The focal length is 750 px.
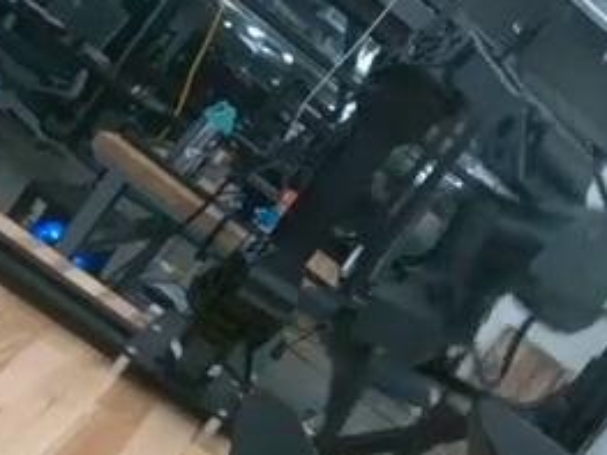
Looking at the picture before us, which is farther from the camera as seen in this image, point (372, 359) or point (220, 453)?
point (220, 453)

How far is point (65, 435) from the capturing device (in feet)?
1.90

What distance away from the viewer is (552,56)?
14.160 ft

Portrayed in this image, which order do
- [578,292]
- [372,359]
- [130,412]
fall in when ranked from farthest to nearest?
[130,412]
[372,359]
[578,292]

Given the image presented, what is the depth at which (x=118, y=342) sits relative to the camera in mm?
765

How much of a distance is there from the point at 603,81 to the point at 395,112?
3971 millimetres

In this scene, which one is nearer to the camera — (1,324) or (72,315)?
(1,324)

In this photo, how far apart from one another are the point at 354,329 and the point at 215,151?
175.9 cm

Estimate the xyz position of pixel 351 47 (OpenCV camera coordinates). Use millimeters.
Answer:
(282, -981, 4230)

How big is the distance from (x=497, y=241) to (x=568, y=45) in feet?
13.83

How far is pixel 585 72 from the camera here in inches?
168.57

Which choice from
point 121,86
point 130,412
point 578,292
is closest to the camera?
point 578,292

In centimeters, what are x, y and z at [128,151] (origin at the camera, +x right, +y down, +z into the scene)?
(-42.9, -18.5, 198.6)

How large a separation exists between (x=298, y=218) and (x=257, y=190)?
1168mm

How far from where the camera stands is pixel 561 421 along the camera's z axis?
2.462 feet

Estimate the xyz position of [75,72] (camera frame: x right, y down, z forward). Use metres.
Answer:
(-1.105, -0.751, 3.984)

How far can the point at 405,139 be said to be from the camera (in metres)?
0.74

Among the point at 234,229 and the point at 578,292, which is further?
the point at 234,229

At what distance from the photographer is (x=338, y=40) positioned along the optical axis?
13.855 ft

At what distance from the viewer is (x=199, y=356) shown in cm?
76.5

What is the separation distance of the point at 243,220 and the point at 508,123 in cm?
157.2

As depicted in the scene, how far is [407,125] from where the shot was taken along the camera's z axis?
73.7cm

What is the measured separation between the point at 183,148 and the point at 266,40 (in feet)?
6.78
